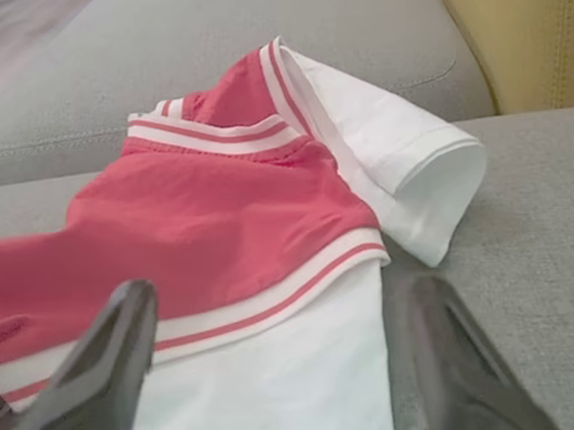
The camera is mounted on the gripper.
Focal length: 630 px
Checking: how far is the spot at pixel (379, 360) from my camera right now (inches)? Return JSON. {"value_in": 8.4}
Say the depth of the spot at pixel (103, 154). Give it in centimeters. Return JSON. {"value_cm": 61.1}
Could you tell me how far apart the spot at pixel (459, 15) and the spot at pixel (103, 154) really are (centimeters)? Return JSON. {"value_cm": 43.9}
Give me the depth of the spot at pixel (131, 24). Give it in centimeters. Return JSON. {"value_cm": 79.1}
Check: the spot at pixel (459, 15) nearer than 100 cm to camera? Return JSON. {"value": true}
